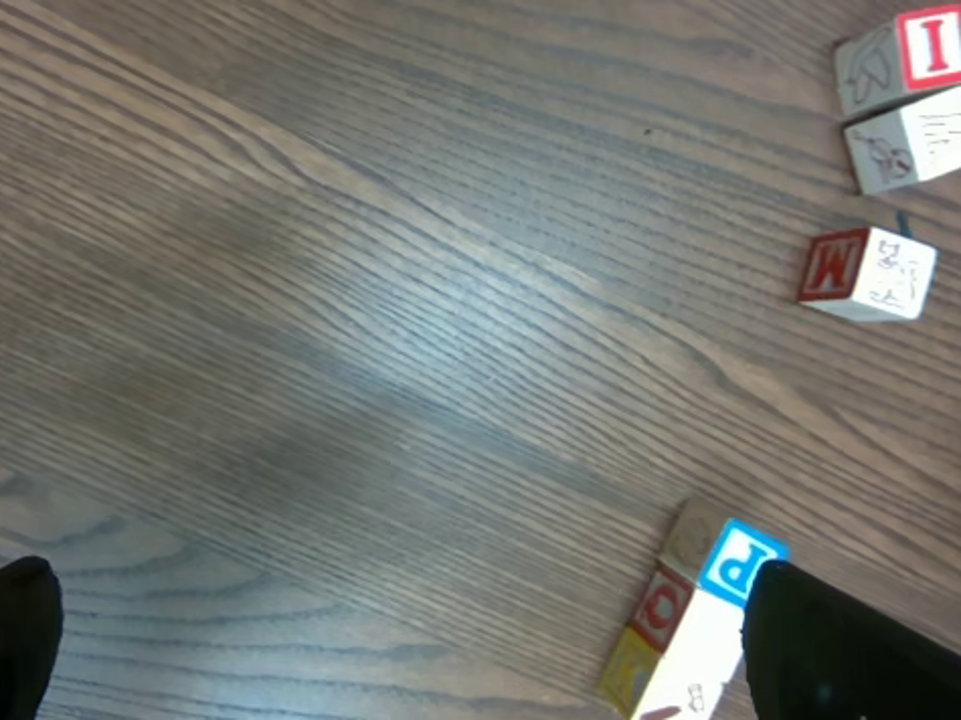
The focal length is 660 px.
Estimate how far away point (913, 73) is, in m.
0.252
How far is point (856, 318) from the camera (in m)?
0.281
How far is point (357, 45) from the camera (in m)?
0.254
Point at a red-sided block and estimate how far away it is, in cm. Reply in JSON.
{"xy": [666, 597], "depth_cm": 26.6}
